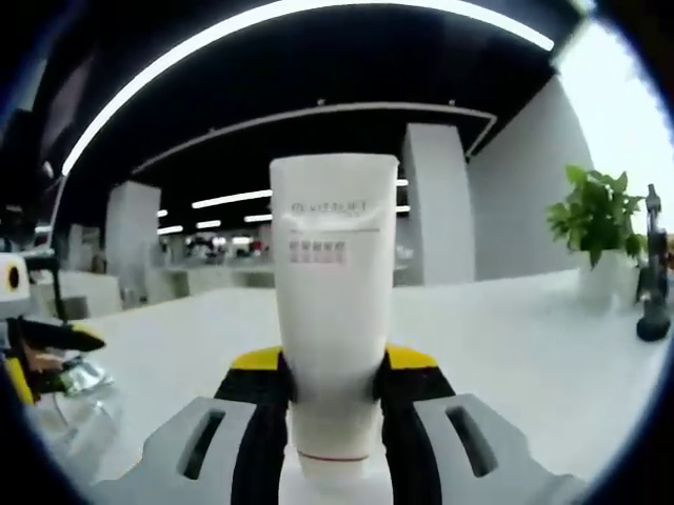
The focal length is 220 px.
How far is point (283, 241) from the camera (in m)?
0.082
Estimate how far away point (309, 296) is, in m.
0.082
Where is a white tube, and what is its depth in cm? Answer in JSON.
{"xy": [333, 200], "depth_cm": 7.9}
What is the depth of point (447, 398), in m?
0.060
